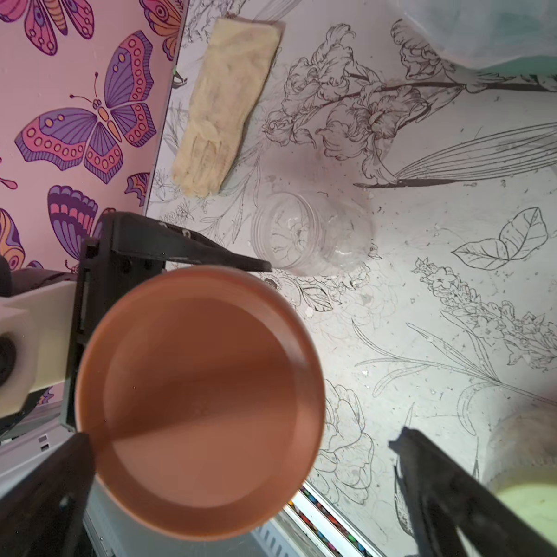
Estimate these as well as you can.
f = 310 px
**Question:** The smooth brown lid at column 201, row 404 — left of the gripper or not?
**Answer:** Yes

